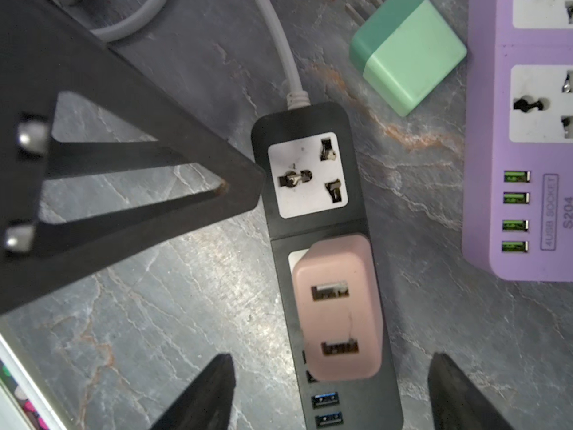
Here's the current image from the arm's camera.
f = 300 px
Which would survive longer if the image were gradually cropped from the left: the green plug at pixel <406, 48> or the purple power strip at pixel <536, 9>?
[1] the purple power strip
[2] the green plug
[1]
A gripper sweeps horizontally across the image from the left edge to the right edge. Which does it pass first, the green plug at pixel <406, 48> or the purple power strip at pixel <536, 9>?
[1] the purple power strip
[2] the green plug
[2]
